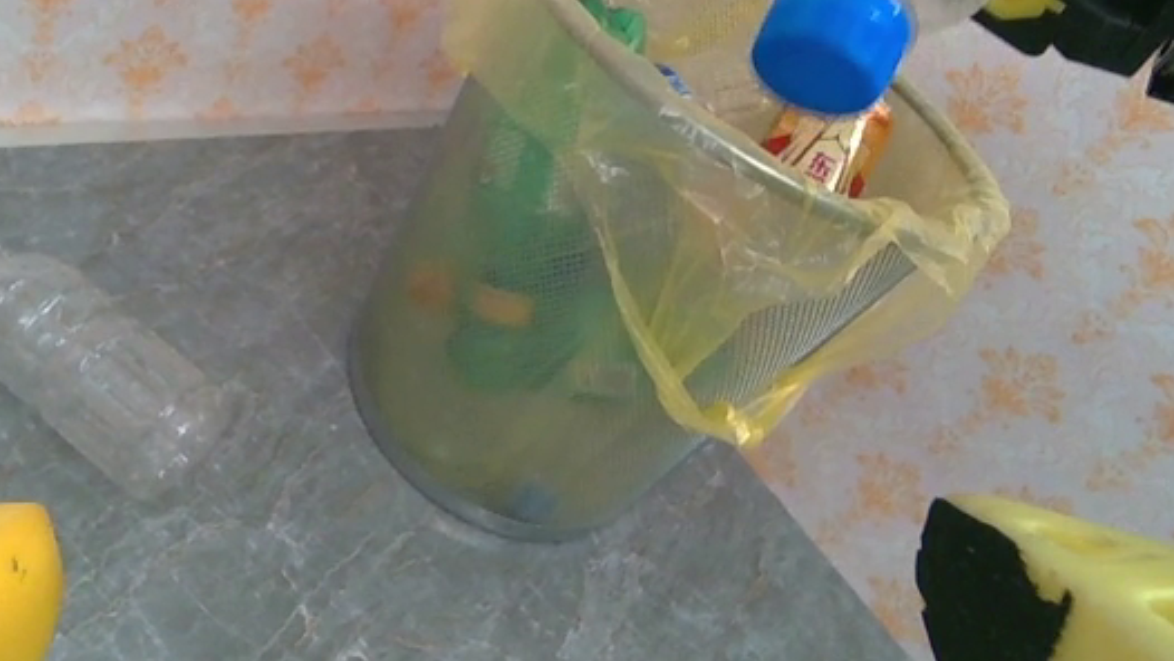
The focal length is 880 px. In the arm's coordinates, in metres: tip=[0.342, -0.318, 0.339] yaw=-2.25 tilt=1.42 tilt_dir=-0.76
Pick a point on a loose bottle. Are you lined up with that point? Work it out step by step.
Loose bottle: at (83, 365)
Going straight down, the gripper lands: below the picture
Error right in the picture ≈ -0.071 m
Error up in the picture ≈ 0.226 m
Picture right, in the arm's axes = (cos(yaw), sin(yaw)) = (cos(-2.25), sin(-2.25)) = (-0.628, -0.778)
Picture up, in the arm's axes = (-sin(yaw), cos(yaw)) = (0.778, -0.628)
Move = error right * picture right + error up * picture up = -0.071 * (-0.628, -0.778) + 0.226 * (0.778, -0.628) = (0.220, -0.087) m
Goal = tip + move = (0.342, -0.318) + (0.220, -0.087) = (0.562, -0.405) m
Distance to move = sqrt(0.220^2 + (-0.087)^2) = 0.237 m
Lined up (within 0.02 m)? 0.237 >= 0.02, so no
